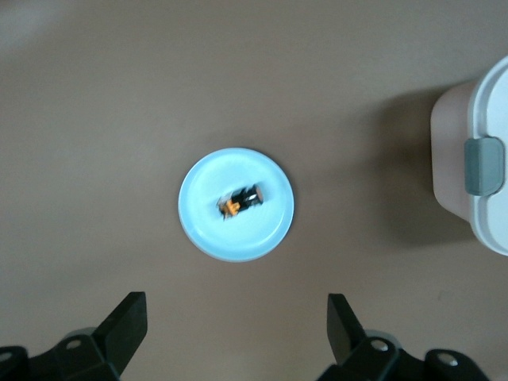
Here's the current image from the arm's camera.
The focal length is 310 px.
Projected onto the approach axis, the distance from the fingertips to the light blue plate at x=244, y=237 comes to 36 cm.
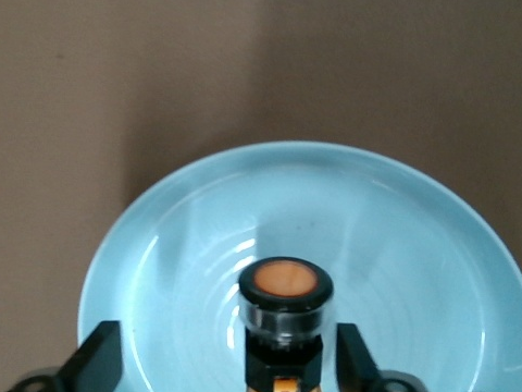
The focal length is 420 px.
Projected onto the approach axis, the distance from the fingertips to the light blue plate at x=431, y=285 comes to 1 cm.
